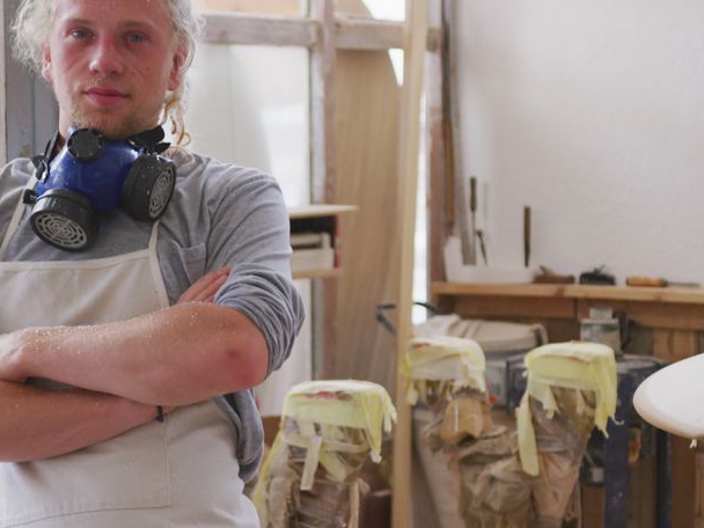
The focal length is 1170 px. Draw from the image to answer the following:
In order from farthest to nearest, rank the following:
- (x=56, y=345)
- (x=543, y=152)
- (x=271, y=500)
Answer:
1. (x=543, y=152)
2. (x=271, y=500)
3. (x=56, y=345)

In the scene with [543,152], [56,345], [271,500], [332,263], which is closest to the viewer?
[56,345]

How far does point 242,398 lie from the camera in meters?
1.75

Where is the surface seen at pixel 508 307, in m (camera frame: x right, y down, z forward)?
(0.69, 0.19, 5.20)

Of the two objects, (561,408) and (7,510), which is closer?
(7,510)

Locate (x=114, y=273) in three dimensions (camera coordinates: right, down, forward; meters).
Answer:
(-0.35, 0.01, 1.71)

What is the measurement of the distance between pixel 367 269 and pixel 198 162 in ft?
11.1

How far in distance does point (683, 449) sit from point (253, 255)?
3369 mm

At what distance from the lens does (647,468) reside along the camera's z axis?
184 inches

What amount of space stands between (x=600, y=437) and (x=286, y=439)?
1.90 meters

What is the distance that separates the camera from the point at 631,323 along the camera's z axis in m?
4.88

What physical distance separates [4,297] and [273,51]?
332 cm

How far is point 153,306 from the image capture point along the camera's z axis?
5.55 ft

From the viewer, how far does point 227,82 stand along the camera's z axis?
15.7ft

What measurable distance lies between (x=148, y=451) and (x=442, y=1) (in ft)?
13.7

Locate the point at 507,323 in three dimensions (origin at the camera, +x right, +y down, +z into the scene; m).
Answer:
(0.67, 0.26, 5.10)

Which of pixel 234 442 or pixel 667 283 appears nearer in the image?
pixel 234 442

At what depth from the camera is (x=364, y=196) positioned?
17.2 feet

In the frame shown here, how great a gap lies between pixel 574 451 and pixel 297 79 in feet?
7.54

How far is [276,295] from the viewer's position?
1.64 meters

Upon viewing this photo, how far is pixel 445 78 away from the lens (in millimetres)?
5506

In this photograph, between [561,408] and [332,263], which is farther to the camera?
[332,263]

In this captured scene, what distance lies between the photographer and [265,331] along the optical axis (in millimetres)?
1603
